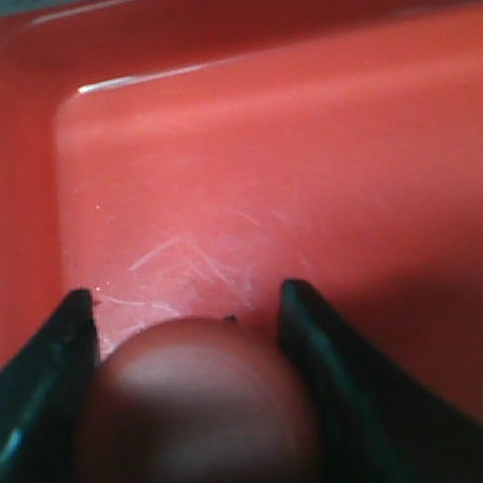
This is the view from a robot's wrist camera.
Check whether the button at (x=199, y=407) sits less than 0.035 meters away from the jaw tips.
yes
